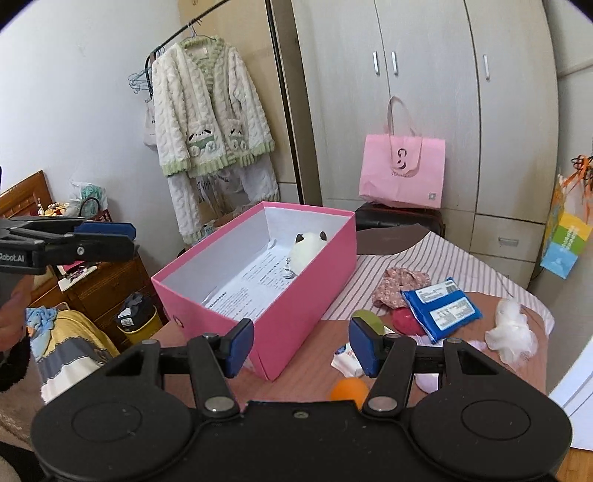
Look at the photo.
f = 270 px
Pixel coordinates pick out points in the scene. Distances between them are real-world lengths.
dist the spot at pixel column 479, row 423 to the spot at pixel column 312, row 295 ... 33 cm
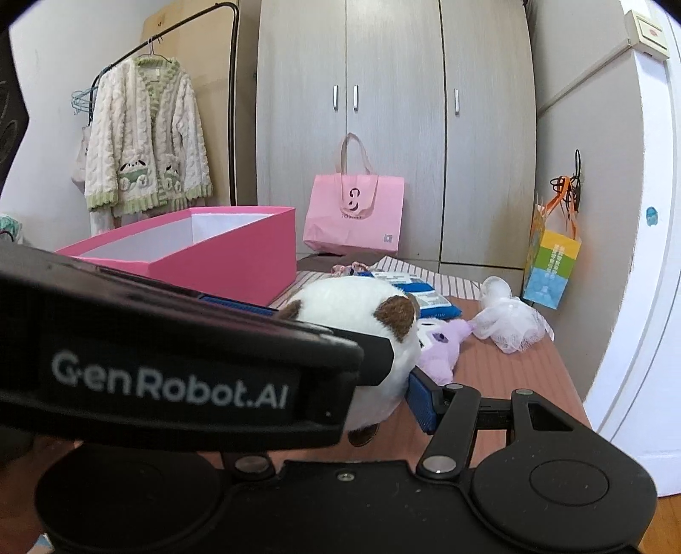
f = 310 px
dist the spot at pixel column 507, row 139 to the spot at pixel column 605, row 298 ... 69 cm
